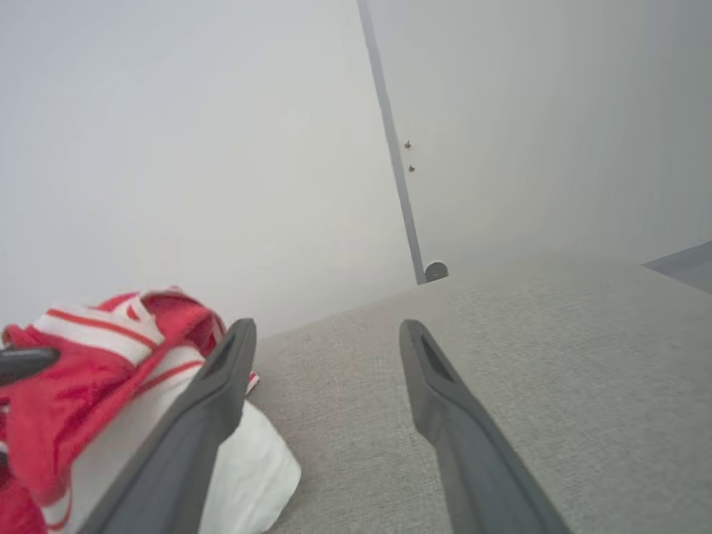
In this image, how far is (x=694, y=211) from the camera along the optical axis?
2.287 feet

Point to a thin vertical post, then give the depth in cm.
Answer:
(397, 170), 54.7 cm

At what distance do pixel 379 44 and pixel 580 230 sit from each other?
0.451m

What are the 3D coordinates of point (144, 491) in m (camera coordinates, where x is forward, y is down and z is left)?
(0.059, 0.038, 0.036)

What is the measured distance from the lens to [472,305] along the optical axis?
13.44 inches

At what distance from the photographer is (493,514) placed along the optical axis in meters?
0.057

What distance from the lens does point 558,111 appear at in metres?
0.573

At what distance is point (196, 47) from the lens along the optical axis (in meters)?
0.434

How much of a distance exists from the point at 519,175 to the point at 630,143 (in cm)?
20.1

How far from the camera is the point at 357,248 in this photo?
0.571 meters

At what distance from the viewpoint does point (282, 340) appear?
0.369 meters

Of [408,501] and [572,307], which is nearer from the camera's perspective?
[408,501]

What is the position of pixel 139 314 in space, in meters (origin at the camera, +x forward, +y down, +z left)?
(0.184, 0.025, 0.114)

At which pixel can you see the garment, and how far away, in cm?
(73,386), 14.1 cm

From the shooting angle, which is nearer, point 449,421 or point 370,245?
point 449,421

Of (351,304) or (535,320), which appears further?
(351,304)

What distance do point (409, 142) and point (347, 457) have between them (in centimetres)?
43.8

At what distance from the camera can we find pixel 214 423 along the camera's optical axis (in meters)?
0.078

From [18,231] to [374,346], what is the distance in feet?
1.690
